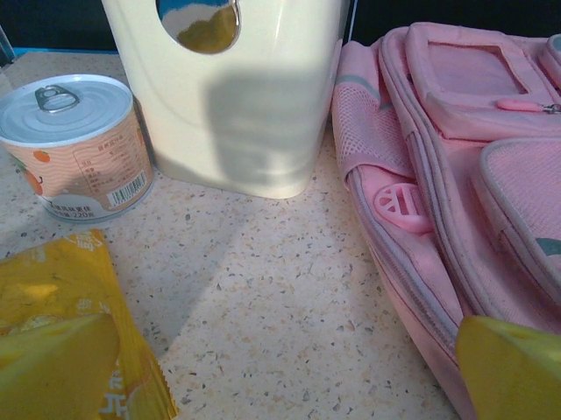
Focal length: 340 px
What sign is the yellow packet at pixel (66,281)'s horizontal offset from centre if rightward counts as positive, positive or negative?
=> negative
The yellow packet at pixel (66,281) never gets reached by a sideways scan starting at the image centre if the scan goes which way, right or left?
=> right
